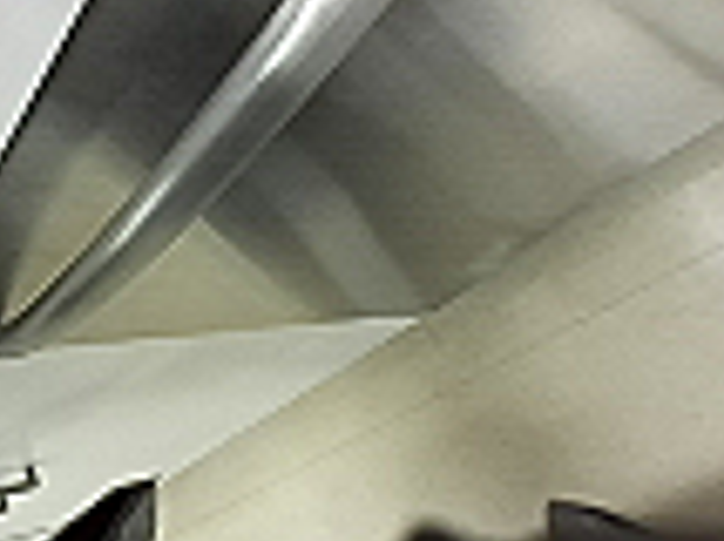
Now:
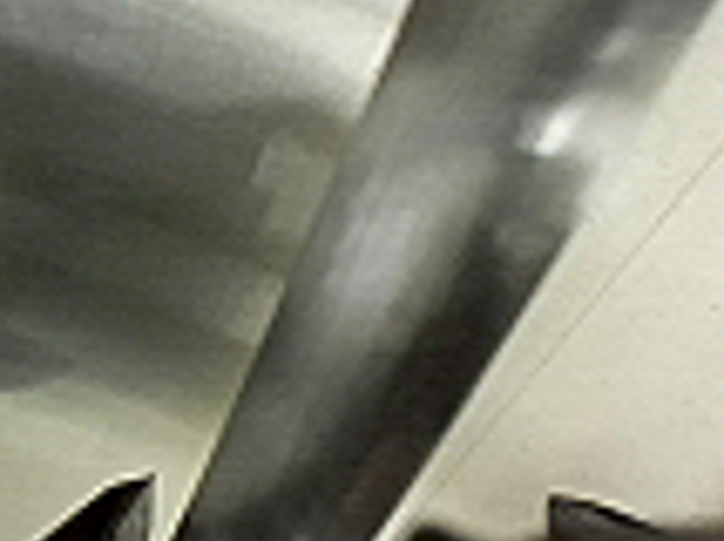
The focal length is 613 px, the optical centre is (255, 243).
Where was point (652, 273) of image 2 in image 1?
[716, 286]
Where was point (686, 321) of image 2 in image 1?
out of view
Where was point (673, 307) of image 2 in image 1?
[720, 321]
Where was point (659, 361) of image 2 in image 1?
[685, 363]
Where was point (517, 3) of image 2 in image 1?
out of view
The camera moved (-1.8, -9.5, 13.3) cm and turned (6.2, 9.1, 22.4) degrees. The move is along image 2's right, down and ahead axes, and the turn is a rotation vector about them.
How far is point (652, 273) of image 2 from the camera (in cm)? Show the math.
Match in image 1: (716, 286)
Lens distortion: small
Corrected for the turn = (716, 286) rotated by (-6.2, -9.1, -22.4) degrees = (576, 200)
Shift in x = 576 - 652 = -76 px
Pixels from centre = 576 - 255 = 321 px
Depth = (focal length * move right - pixels from centre * move ahead) / shift = (613 * (-1.8) - 321 * 13.3) / (-76) = (-1103.4 - 4269.3) / (-76) = -5372.7 / (-76) = 70.7 cm
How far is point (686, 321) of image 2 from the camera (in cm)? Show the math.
Match in image 1: out of view, so can't triangulate
Depth ≈ 69.2 cm
